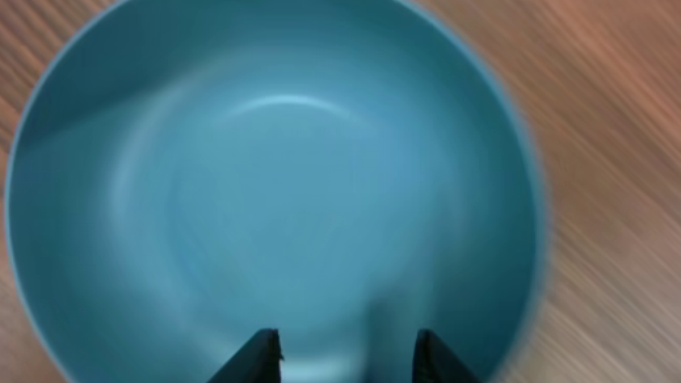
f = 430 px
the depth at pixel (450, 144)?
~17.7 cm
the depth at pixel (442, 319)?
~18.9 cm
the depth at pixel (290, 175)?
~19.4 cm
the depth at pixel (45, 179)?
~16.4 cm
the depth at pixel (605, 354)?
~20.2 cm
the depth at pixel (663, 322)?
~19.7 cm
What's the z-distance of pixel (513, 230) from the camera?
~16.4 cm
